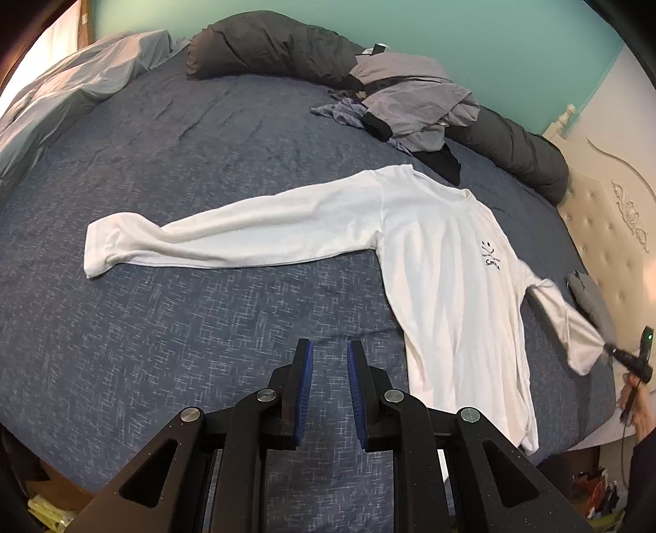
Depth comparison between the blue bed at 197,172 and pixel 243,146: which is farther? pixel 243,146
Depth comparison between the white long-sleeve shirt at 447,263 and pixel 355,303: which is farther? white long-sleeve shirt at 447,263
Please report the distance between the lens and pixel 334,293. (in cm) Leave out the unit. 34.8
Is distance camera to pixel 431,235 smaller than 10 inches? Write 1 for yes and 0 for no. 0
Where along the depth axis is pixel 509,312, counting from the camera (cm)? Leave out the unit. 44.1
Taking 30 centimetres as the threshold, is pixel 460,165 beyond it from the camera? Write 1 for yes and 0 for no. 1
